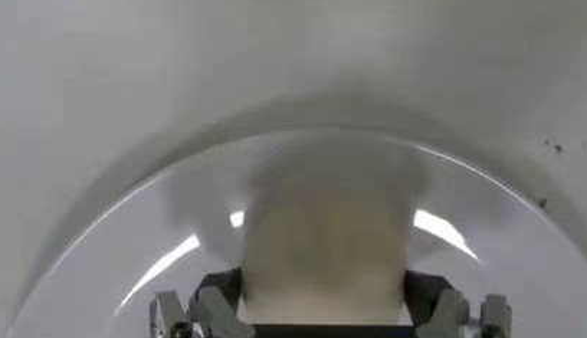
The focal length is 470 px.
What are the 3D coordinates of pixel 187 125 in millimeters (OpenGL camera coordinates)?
(-55, 23, -248)

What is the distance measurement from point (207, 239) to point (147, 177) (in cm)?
4.6

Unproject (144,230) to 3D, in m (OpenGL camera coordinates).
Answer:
(-0.073, -0.030, -0.231)

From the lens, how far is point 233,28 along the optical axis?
25.2 cm

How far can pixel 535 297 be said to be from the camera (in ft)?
0.78

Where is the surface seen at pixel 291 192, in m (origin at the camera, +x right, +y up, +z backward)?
(-0.001, -0.011, -0.236)

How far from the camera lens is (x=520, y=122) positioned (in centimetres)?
25.1

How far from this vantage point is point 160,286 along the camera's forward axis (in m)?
0.23

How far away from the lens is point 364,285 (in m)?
0.24

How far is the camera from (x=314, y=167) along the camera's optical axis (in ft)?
0.78

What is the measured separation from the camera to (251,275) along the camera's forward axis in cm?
23.7

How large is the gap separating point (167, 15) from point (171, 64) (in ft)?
0.09

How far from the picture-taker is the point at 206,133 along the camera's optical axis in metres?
0.25

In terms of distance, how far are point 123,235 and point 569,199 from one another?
0.761 ft

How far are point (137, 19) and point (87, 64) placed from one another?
0.116 feet

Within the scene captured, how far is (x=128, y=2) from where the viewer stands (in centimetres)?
25.1

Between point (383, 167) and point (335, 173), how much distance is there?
0.95 inches

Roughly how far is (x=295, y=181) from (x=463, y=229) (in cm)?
8.9
